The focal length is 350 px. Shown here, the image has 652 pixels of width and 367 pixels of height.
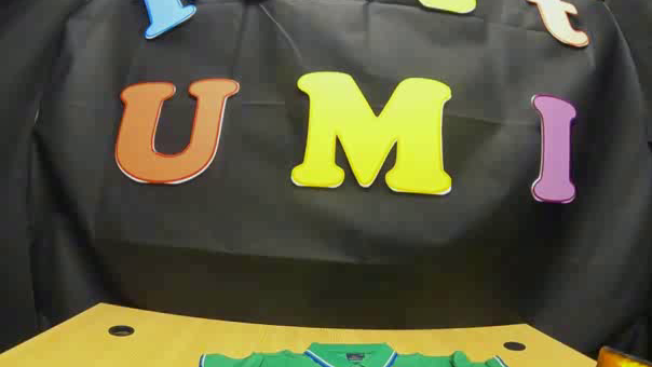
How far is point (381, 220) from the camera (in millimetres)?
697

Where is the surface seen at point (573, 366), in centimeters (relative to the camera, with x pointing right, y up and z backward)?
(47.5, -35.2, -43.0)

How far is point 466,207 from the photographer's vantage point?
702 mm

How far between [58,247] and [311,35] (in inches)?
33.08

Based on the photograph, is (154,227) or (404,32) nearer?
(154,227)

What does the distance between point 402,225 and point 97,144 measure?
0.72 m

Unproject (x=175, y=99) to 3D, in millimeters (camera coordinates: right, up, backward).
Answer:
(-341, 232, -729)

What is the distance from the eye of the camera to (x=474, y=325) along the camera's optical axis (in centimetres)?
68.1

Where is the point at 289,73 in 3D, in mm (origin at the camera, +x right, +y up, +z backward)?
(-78, 285, -747)

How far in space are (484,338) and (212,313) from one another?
1.933 ft

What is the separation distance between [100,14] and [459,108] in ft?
3.30

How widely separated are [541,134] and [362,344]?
0.68m

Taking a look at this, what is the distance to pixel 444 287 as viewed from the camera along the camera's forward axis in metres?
0.69

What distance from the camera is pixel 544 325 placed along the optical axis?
2.216ft

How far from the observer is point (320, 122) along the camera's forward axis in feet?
2.38

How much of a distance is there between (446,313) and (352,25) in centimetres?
80.0

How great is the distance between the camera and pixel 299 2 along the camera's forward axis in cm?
78.1

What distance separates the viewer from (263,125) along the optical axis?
2.395 ft

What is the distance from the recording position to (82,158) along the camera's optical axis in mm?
664
